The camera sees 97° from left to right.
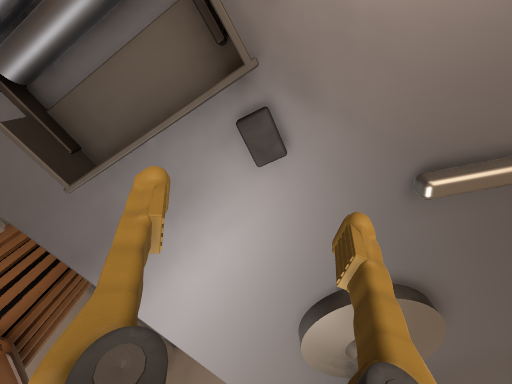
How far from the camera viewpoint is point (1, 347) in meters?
0.405

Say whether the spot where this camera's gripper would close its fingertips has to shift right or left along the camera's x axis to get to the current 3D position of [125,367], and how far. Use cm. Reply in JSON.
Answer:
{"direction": "left", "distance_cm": 2.7}

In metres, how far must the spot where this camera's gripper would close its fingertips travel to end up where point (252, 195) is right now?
0.171

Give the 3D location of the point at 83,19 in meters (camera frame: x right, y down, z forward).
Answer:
(-0.149, -0.149, 0.196)

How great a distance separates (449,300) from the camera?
1.336 feet

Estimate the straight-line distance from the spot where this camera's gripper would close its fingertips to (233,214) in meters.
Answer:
0.189

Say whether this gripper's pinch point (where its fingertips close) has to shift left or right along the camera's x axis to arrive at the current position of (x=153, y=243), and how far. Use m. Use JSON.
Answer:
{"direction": "left", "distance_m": 0.045}

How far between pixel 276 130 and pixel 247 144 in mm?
36

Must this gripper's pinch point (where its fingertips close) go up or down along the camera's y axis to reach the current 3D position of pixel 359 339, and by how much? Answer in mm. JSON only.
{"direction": "down", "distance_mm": 43}

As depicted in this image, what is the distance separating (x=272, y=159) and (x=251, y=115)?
0.055 m

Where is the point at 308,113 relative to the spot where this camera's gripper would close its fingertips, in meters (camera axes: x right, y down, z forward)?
(0.059, -0.099, 0.120)

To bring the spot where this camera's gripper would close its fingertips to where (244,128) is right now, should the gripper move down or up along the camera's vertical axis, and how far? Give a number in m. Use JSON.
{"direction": "up", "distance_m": 0.081}

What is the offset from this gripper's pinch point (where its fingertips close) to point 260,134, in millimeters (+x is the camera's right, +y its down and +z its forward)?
(4, -75, 117)

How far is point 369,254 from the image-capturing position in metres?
0.106

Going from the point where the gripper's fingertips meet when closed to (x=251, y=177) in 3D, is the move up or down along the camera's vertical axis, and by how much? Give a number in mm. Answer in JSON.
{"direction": "up", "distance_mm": 29}

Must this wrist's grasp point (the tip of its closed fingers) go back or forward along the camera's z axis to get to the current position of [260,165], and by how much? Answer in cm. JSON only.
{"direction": "forward", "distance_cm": 13.4}

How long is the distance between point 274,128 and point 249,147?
0.035 m

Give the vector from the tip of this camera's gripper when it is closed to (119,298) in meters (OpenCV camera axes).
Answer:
(-0.037, 0.018, -0.075)

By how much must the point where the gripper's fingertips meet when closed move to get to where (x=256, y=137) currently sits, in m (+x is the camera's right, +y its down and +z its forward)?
(0.000, -0.072, 0.118)

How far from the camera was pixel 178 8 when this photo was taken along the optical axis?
0.208m
